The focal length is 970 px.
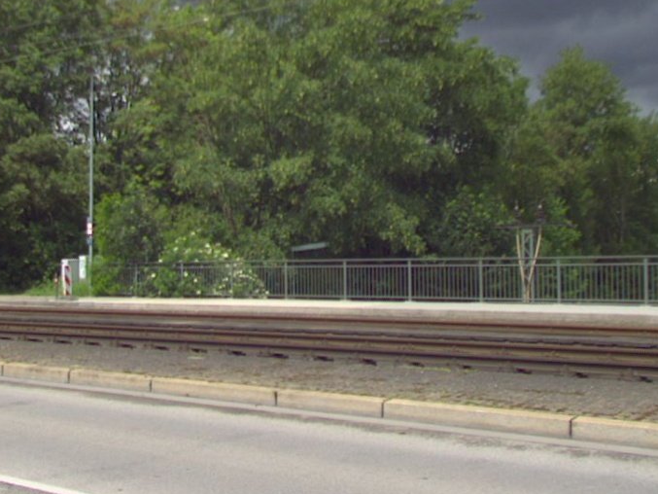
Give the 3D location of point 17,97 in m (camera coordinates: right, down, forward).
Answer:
(-14.41, -6.71, 43.42)

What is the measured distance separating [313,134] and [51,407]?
24.3m

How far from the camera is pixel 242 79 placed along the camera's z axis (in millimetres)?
33396

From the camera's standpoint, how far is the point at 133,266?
109 ft

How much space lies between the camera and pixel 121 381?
11360 millimetres

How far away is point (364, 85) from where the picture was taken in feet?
105

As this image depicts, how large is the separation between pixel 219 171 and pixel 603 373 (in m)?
22.6

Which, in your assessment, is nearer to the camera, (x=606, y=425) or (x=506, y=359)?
(x=606, y=425)

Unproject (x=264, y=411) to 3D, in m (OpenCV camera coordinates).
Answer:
(-0.68, 1.65, 9.94)

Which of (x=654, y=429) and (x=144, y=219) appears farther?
(x=144, y=219)

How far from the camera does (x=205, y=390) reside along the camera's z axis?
10.6 metres

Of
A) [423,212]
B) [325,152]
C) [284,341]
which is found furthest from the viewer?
[423,212]

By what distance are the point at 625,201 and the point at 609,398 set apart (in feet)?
208

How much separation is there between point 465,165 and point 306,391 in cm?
3634

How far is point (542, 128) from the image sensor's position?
181ft

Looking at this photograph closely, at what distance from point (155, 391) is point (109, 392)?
73 cm

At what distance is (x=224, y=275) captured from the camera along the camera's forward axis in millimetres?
31807

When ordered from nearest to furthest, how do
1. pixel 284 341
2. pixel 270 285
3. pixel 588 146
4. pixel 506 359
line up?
pixel 506 359, pixel 284 341, pixel 270 285, pixel 588 146

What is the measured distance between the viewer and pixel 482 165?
5212cm

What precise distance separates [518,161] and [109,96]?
2311cm

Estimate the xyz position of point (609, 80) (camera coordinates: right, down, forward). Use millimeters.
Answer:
(17319, -10144, 63707)

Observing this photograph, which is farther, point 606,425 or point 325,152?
point 325,152

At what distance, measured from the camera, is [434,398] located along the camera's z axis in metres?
9.58
